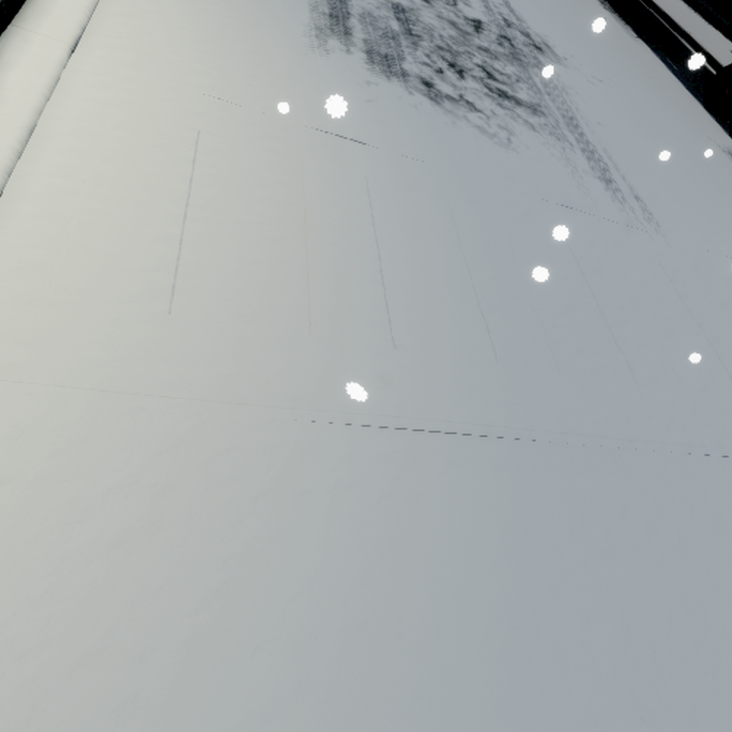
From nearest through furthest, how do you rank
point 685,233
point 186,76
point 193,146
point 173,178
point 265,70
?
1. point 173,178
2. point 193,146
3. point 186,76
4. point 265,70
5. point 685,233

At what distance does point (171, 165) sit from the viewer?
10.9 feet

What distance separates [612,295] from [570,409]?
179cm

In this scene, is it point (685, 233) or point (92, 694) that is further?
point (685, 233)

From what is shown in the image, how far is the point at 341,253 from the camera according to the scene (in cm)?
344

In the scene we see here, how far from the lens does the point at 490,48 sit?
7.62 meters

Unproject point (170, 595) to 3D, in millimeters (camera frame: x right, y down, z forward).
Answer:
(-800, 936, 1880)

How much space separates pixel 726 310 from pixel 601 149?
2.97 m

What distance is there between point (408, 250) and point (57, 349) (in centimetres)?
253

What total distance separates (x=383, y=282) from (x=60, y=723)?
2875mm

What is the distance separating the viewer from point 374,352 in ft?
9.91

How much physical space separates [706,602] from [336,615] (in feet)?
7.89

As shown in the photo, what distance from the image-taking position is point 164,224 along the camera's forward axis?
2.97 m

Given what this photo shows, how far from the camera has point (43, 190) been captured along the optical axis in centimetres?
276

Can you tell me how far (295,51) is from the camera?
4.99 meters

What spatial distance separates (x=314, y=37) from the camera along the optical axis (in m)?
5.39

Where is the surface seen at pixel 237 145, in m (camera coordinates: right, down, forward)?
(-1.03, -1.75, 3.72)

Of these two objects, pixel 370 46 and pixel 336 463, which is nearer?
pixel 336 463

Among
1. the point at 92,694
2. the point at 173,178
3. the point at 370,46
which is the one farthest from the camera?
the point at 370,46

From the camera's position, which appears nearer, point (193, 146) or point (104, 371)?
point (104, 371)

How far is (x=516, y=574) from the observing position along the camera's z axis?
2514 millimetres

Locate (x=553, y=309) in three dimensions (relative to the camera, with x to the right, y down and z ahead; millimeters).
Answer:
(1616, -492, 4091)

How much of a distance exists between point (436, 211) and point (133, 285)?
2.70m
